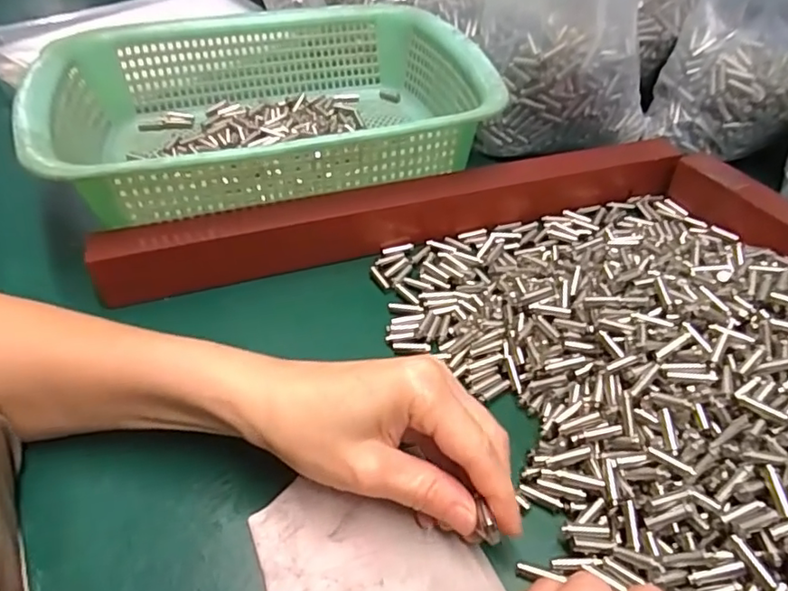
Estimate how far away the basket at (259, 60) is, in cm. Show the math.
Opposite edges: (13, 144), (503, 82)
Real span ≈ 37.0 cm
Span in the image = √((503 - 13)² + (144 - 82)²) = 494 px
Focal length ≈ 570 px
Depth = focal length · real span / span in the image = 570 · 37.0 / 494 = 42.7 cm
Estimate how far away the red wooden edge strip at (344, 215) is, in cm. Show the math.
Opposite edges: (89, 272), (674, 170)
Real span ≈ 39.7 cm
Span in the image = √((674 - 89)² + (272 - 170)²) = 594 px
Depth = focal length · real span / span in the image = 570 · 39.7 / 594 = 38.1 cm
